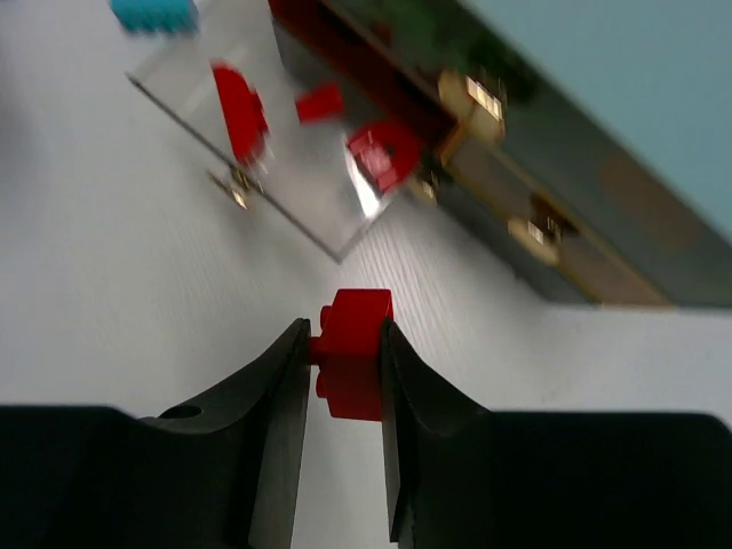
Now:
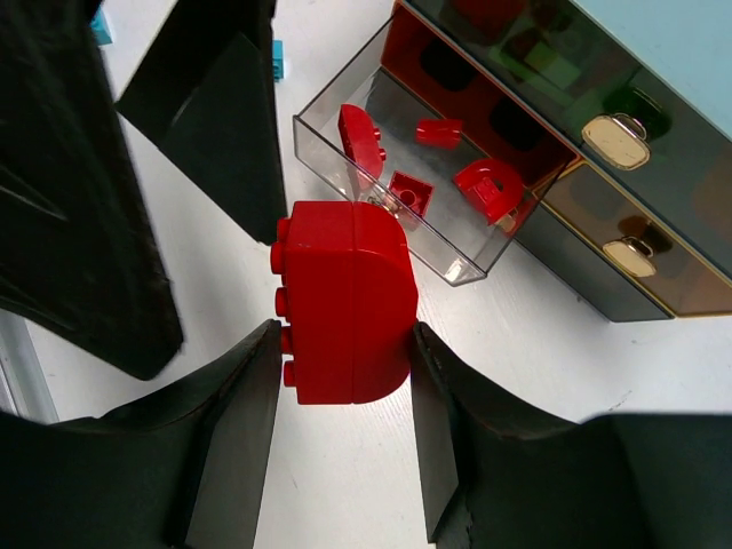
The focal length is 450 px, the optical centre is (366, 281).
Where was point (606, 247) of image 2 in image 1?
[511, 230]
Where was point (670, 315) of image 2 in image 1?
[594, 303]
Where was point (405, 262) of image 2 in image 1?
moved
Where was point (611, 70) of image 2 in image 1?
[458, 17]
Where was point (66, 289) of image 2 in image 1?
moved
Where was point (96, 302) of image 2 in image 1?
moved
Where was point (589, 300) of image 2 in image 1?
[526, 280]
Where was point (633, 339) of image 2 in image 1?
[575, 324]
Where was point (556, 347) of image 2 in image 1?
[485, 329]
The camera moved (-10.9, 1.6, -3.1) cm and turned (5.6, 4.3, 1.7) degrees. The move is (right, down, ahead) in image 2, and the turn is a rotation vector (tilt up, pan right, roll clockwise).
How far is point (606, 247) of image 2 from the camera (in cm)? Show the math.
Match in image 1: (511, 230)
Lens distortion: small
Without the rotation = (511, 230) rotated by (-5.6, -4.3, -1.7) degrees = (473, 271)
Shift in x = 473 - 606 = -133 px
Pixels from centre = 473 - 366 = 107 px
Depth = (focal length × move right - pixels from centre × move ahead) / shift = (450 × (-10.9) - 107 × (-3.1)) / (-133) = (-4905 - (-331.7)) / (-133) = -4573.3 / (-133) = 34.4 cm
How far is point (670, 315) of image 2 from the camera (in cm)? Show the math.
Match in image 1: (594, 303)
Lens distortion: small
Without the rotation = (594, 303) rotated by (-5.6, -4.3, -1.7) degrees = (556, 340)
Shift in x = 556 - 670 = -114 px
Pixels from centre = 556 - 366 = 190 px
Depth = (focal length × move right - pixels from centre × move ahead) / shift = (450 × (-10.9) - 190 × (-3.1)) / (-114) = (-4905 - (-589)) / (-114) = -4316 / (-114) = 37.9 cm
